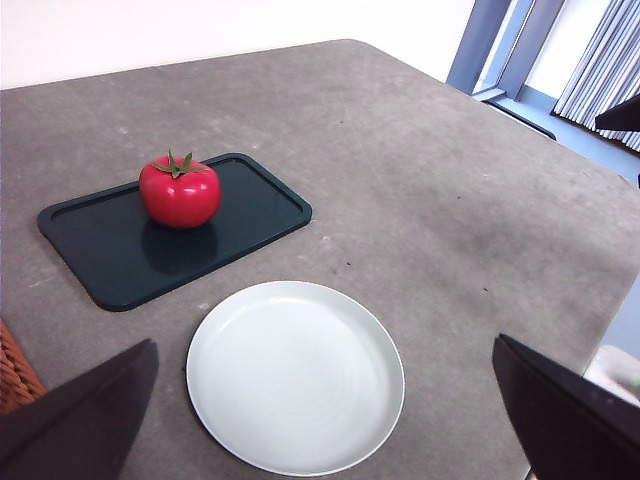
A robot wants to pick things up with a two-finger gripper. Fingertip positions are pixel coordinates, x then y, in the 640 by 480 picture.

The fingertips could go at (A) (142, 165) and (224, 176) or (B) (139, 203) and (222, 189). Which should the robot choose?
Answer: B

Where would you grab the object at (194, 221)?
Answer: [[137, 184], [223, 197]]

